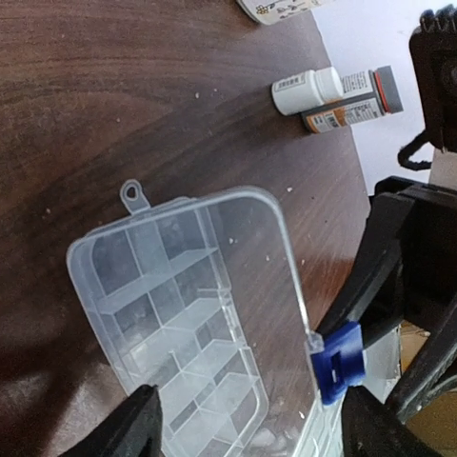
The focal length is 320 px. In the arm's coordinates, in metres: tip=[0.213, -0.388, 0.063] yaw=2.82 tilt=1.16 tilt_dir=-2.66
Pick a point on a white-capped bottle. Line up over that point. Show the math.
White-capped bottle: pixel (306, 91)
Going straight down, the gripper lands at: (142, 383)
Error right in the picture ≈ 0.109 m
Error up in the picture ≈ 0.218 m
Picture right, in the arm's axes = (cos(yaw), sin(yaw)) = (cos(2.82), sin(2.82)) = (-0.949, 0.316)
Picture up, in the arm's axes = (-sin(yaw), cos(yaw)) = (-0.316, -0.949)
Move = error right × picture right + error up × picture up = 0.109 × (-0.949, 0.316) + 0.218 × (-0.316, -0.949) = (-0.172, -0.172) m
Target = tip + move = (0.213, -0.388) + (-0.172, -0.172) = (0.041, -0.560) m
Length of the move = √((-0.172)² + (-0.172)²) = 0.243 m
Lined up before the move (within 0.02 m)? 0.243 ≥ 0.02, so no
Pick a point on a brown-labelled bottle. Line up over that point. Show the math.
Brown-labelled bottle: pixel (351, 110)
Going straight down, the gripper lands at: (142, 383)
Error right in the picture ≈ 0.173 m
Error up in the picture ≈ 0.234 m
Picture right, in the arm's axes = (cos(yaw), sin(yaw)) = (cos(2.82), sin(2.82)) = (-0.949, 0.316)
Picture up, in the arm's axes = (-sin(yaw), cos(yaw)) = (-0.316, -0.949)
Move = error right × picture right + error up × picture up = 0.173 × (-0.949, 0.316) + 0.234 × (-0.316, -0.949) = (-0.238, -0.167) m
Target = tip + move = (0.213, -0.388) + (-0.238, -0.167) = (-0.025, -0.555) m
Length of the move = √((-0.238)² + (-0.167)²) = 0.291 m
Lined up before the move (within 0.02 m)? 0.291 ≥ 0.02, so no
